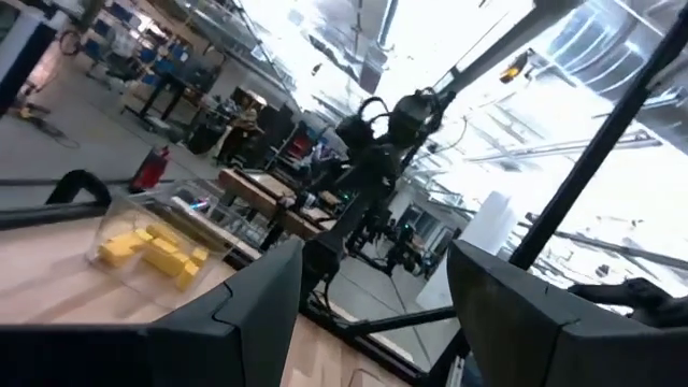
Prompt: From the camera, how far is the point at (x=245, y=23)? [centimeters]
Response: 462.2 centimeters

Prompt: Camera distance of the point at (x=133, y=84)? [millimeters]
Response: 4532 millimeters

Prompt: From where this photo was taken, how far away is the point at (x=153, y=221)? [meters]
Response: 0.510 meters

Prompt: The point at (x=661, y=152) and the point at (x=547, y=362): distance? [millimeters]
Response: 4010 millimeters

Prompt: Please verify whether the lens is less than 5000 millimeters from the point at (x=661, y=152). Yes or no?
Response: Yes

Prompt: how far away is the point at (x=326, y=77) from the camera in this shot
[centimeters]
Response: 473.0 centimeters

